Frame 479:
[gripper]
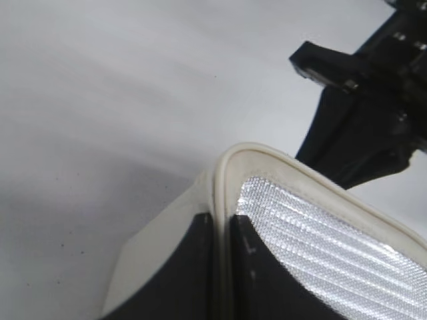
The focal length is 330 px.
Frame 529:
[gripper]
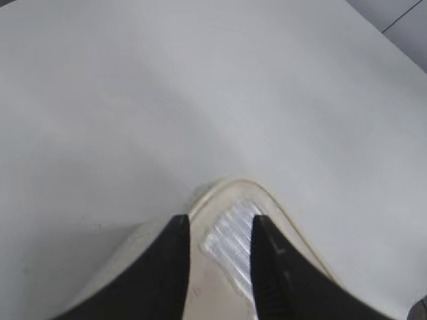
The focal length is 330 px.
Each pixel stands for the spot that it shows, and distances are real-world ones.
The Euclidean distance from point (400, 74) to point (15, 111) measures 23.5 inches.
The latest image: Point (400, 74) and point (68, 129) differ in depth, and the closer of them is point (68, 129).
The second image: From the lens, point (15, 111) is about 11.9 inches away.
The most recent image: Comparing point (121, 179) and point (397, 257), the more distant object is point (397, 257).
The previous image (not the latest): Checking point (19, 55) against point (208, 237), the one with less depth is point (208, 237).
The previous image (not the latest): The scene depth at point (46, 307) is 8.1 inches.
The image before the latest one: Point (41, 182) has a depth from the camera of 9.5 inches.
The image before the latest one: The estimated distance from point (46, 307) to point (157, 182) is 4.4 inches.
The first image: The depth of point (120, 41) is 13.0 inches.
